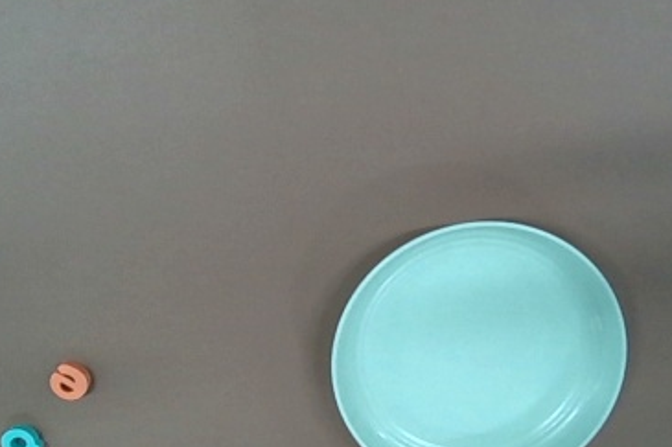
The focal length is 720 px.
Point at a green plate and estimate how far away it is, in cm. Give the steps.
Location: (483, 339)
Opposite edges: (334, 356), (625, 356)
Apparent size = 625 - 334 = 291 px
Real size ~ 19.6 cm
Depth = focal length * real size / apparent size = 720 * 19.6 / 291 = 48.5 cm
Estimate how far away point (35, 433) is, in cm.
50.4
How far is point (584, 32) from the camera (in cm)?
43.8
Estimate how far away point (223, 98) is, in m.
0.443
